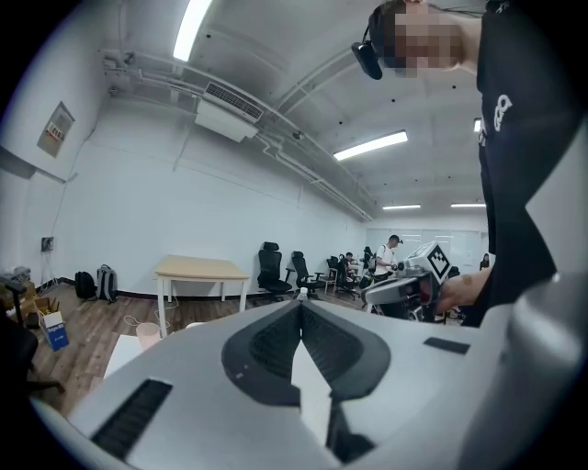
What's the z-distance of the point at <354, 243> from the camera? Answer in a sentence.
Its depth is about 5.14 metres.
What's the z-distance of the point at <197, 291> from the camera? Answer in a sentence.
Its depth is about 1.91 metres.
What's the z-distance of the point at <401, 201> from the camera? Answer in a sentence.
Its depth is about 4.53 metres.
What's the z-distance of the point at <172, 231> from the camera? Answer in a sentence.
Its depth is about 1.67 metres.
